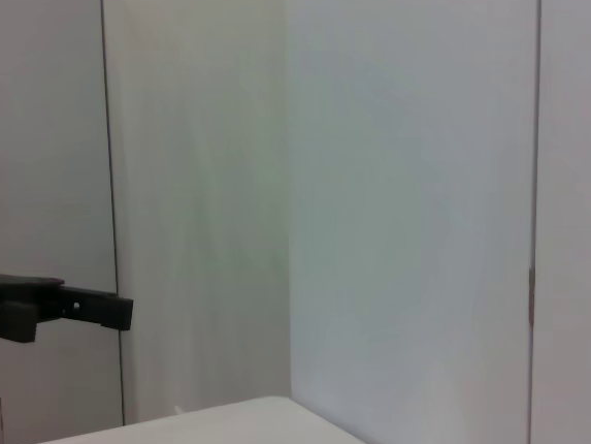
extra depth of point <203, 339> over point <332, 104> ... 27.9 inches
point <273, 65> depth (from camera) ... 44.9 inches
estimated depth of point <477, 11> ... 21.4 inches
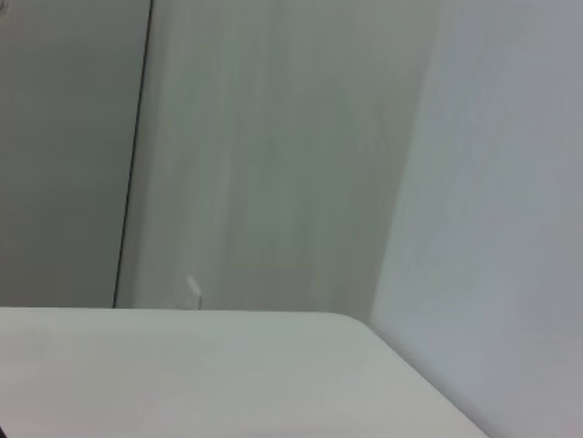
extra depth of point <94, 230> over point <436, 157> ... 45.0 inches
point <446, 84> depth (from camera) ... 26.2 inches
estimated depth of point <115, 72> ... 67.1 inches
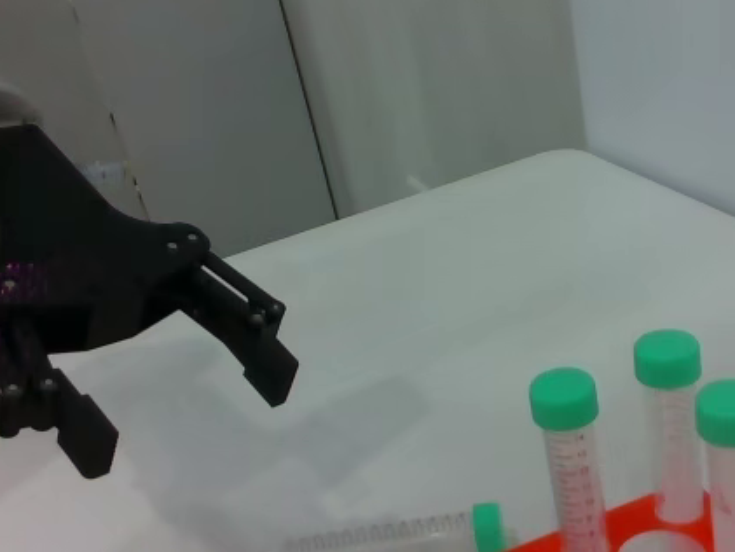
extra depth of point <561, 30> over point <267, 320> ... 28.8 inches
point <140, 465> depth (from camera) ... 21.9 inches
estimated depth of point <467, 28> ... 51.5 inches
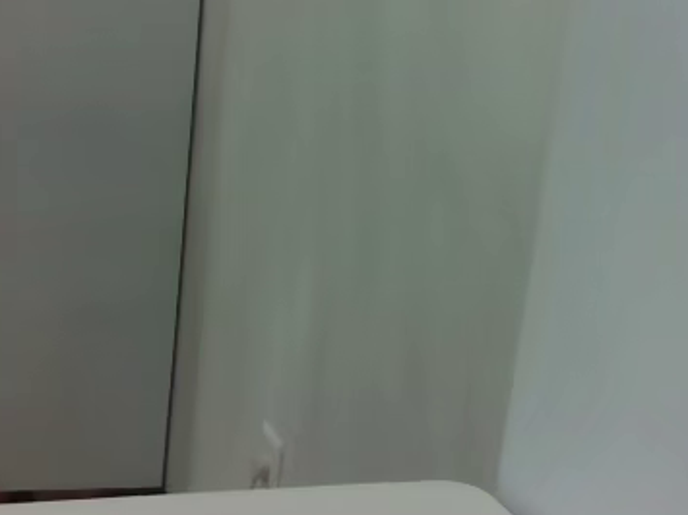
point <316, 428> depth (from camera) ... 56.0 inches
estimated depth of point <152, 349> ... 73.0 inches
